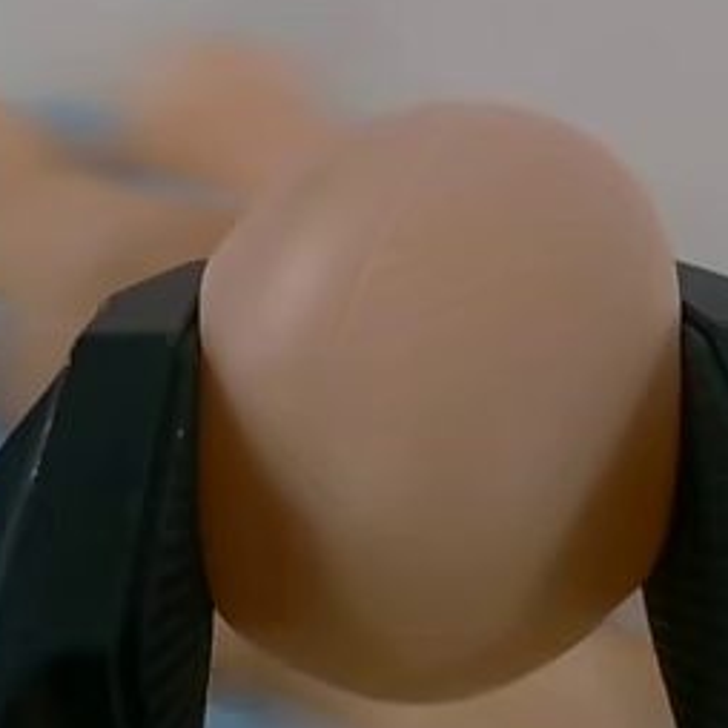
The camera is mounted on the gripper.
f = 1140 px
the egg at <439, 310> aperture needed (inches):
1.3
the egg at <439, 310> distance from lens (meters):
0.075
